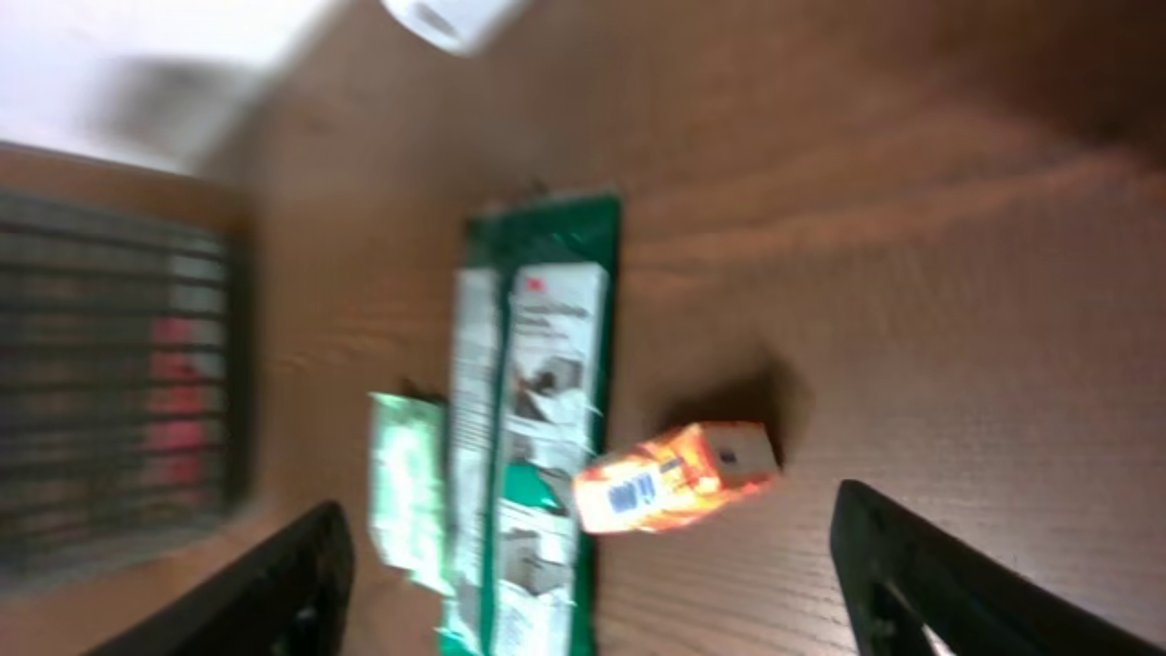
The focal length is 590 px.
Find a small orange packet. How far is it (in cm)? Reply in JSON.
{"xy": [658, 485], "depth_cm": 22.8}
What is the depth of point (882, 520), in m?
0.081
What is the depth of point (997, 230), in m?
0.200
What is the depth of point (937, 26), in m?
0.215
